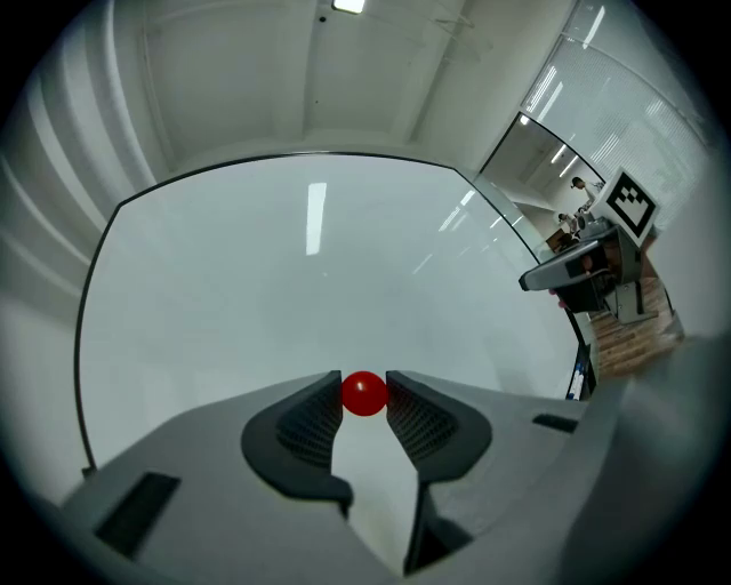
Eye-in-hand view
Estimate, in the real 3D scene, the distance from pixel 408,393 to the small red magnet at 363,394.
(A) 0.9 inches
(B) 1.3 inches
(C) 0.6 inches
B
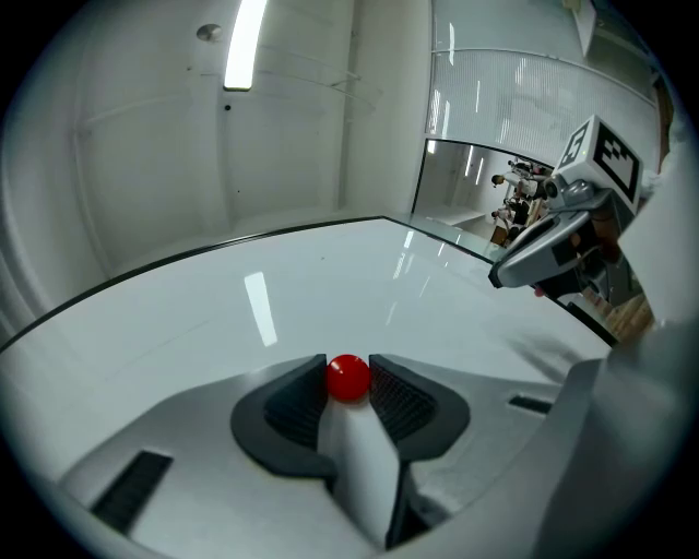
Estimate, in the real 3D scene, the distance from pixel 280,334 to the magnet at 350,377.
(A) 1.6 inches
(B) 2.7 inches
B
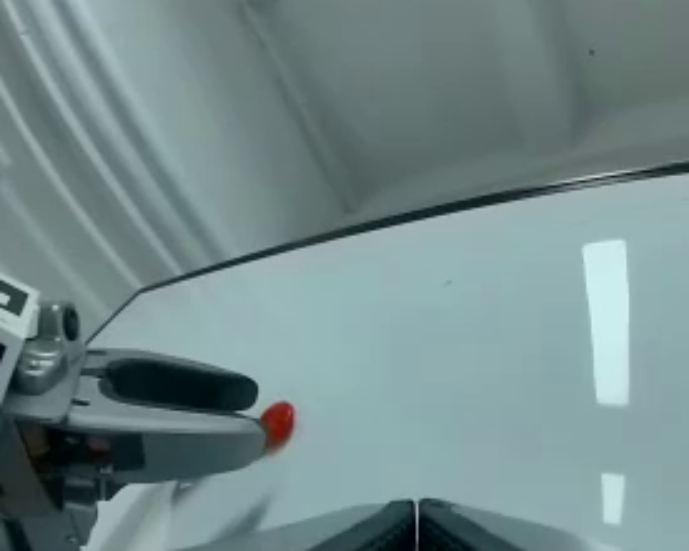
Estimate, in the real 3D scene, the distance from the magnet at 281,419 to pixel 529,209.
(A) 10.9 inches
(B) 5.3 inches
A
